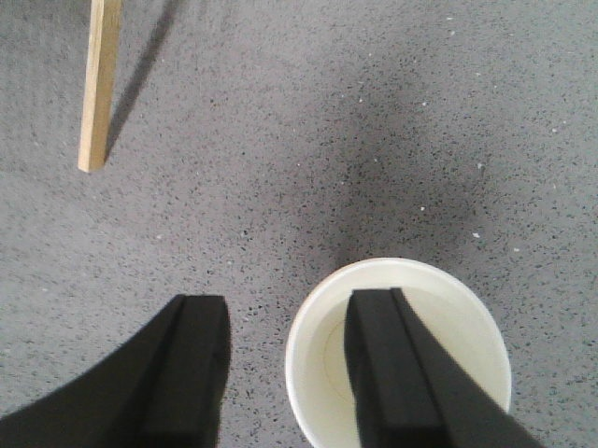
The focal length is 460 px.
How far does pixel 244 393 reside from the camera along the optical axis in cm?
30.4

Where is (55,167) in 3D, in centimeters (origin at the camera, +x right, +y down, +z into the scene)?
(-18.6, -3.1, 37.1)

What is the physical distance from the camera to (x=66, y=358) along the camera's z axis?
1.055ft

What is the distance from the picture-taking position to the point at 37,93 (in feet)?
1.293

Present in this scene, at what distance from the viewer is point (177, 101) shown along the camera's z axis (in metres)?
0.382

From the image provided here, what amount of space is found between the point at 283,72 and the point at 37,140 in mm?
210

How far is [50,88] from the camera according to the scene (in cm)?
39.5

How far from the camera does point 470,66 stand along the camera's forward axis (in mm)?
371

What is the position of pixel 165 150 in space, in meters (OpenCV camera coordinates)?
(-0.097, -0.045, 0.368)

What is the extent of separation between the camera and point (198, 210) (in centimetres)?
34.9

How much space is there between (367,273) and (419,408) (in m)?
0.131

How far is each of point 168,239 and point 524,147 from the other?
274mm

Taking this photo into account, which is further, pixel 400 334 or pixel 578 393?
pixel 578 393

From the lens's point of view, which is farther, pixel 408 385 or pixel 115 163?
pixel 115 163

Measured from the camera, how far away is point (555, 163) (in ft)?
1.112

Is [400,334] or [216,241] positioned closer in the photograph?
[400,334]

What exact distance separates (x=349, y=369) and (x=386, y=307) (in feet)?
0.061
